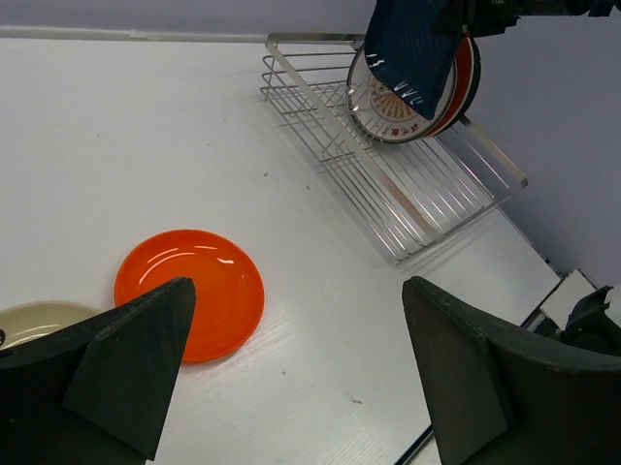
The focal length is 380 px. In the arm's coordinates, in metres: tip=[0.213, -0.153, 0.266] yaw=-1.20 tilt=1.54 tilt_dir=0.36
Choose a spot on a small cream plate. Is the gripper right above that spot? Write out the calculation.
Small cream plate: pixel (39, 320)
Where the gripper would land: (195, 416)
Offset right in the image ≈ -0.146 m
Offset up in the image ≈ 0.063 m
Image right, in the arm's axes = (cos(yaw), sin(yaw)) = (cos(-1.20), sin(-1.20)) = (0.362, -0.932)
Image up, in the arm's axes = (-sin(yaw), cos(yaw)) = (0.932, 0.362)
Move = offset right × image right + offset up × image up = -0.146 × (0.362, -0.932) + 0.063 × (0.932, 0.362) = (0.006, 0.159) m
Goal = tip + move = (0.213, -0.153) + (0.006, 0.159) = (0.219, 0.006) m
Length of the move = √(0.006² + 0.159²) = 0.159 m
Lined up (within 0.02 m)? 0.159 ≥ 0.02, so no
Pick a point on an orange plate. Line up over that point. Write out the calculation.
Orange plate: pixel (224, 301)
Where the gripper would land: (195, 416)
Offset right in the image ≈ 0.010 m
Offset up in the image ≈ 0.115 m
Image right, in the arm's axes = (cos(yaw), sin(yaw)) = (cos(-1.20), sin(-1.20)) = (0.362, -0.932)
Image up, in the arm's axes = (-sin(yaw), cos(yaw)) = (0.932, 0.362)
Move = offset right × image right + offset up × image up = 0.010 × (0.362, -0.932) + 0.115 × (0.932, 0.362) = (0.111, 0.032) m
Goal = tip + move = (0.213, -0.153) + (0.111, 0.032) = (0.324, -0.121) m
Length of the move = √(0.111² + 0.032²) = 0.116 m
Lined up before moving (within 0.02 m)? 0.116 ≥ 0.02, so no
